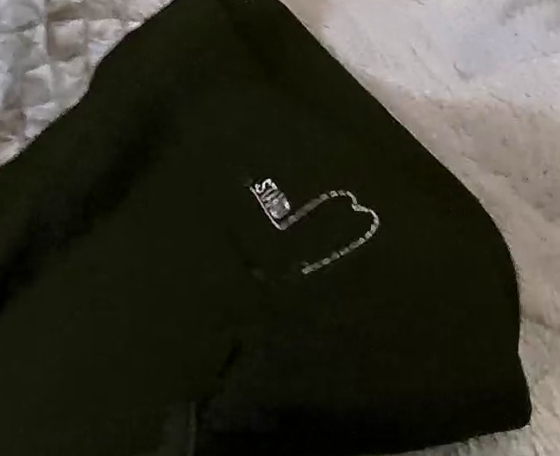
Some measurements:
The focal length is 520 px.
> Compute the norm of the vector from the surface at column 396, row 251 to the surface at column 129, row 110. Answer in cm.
14.7 cm
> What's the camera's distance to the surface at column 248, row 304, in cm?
14.7 cm
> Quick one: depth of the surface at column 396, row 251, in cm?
13.8 cm
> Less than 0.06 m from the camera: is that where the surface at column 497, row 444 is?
no
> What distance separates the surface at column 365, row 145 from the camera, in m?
0.173 m
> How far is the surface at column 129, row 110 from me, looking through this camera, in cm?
22.7 cm
